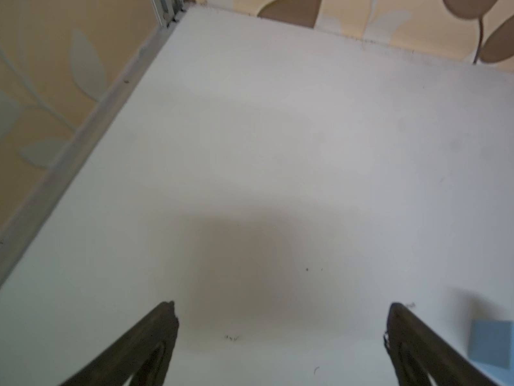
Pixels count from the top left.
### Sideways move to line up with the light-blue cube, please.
For the light-blue cube: 6.0 inches to the right.

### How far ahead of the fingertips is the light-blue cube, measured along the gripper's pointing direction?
0.8 inches more.

